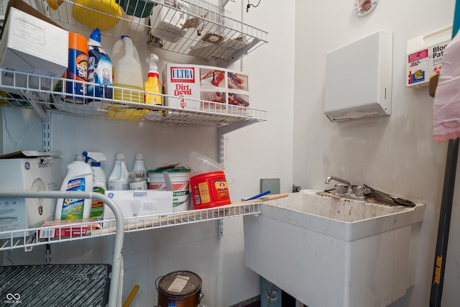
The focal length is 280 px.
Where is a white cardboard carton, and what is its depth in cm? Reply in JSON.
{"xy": [139, 203], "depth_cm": 103.5}
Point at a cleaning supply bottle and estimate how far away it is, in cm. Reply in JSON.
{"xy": [98, 69], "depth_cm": 97.9}
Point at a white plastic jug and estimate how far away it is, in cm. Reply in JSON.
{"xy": [127, 71], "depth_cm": 108.3}
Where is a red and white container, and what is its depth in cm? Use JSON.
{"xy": [209, 190], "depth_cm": 116.1}
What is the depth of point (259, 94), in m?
1.762
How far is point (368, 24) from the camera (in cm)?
149.4
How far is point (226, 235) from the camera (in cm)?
165.3
